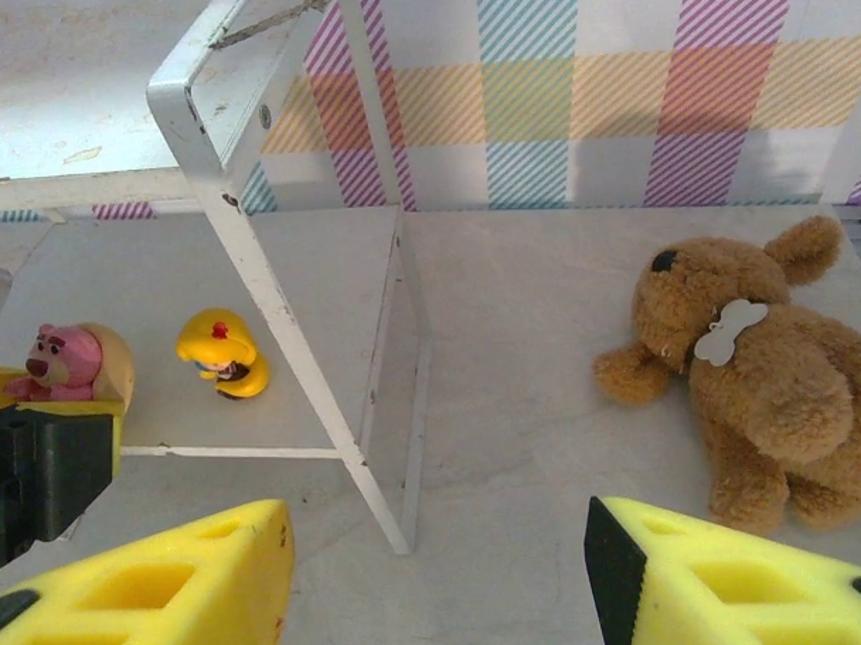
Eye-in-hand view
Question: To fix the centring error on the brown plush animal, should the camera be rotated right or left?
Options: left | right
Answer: right

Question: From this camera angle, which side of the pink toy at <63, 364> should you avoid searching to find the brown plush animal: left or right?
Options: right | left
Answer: left

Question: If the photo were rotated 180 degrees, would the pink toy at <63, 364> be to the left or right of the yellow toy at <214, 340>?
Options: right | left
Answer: right

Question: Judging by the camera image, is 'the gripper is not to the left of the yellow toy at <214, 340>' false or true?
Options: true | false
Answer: true

